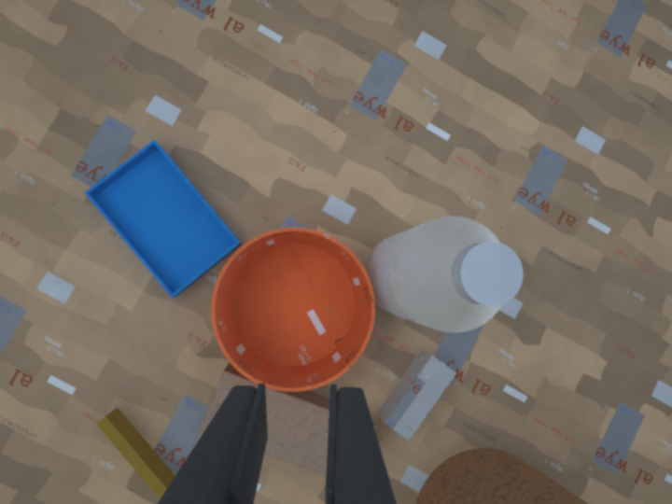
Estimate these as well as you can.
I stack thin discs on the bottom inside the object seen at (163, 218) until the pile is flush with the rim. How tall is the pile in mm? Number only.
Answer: 14
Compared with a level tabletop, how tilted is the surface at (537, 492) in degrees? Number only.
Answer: 89
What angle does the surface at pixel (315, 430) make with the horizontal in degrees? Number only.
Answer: 0
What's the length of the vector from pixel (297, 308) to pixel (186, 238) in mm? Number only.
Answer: 103
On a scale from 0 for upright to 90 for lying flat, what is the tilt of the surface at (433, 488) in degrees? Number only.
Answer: 4
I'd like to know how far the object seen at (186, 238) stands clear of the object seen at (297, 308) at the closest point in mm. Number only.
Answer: 10
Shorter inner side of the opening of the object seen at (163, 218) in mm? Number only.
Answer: 60
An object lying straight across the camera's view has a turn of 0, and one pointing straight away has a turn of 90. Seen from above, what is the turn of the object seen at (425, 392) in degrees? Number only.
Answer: 53
